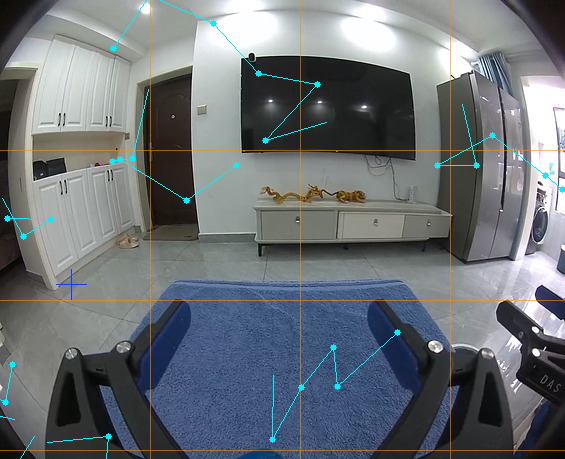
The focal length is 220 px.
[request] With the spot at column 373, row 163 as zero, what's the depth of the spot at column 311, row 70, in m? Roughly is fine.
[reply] -0.3
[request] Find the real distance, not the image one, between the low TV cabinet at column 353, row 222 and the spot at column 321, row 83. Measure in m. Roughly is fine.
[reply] 1.2
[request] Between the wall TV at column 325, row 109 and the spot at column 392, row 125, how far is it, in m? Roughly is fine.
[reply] 0.6
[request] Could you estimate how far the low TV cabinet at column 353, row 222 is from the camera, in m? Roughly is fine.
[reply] 1.6
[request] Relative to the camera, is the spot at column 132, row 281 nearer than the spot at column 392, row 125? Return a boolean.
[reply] true
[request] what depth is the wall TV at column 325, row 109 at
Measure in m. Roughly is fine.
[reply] 1.5
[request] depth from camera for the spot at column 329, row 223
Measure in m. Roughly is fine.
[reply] 1.6
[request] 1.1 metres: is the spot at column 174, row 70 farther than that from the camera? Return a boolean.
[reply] true
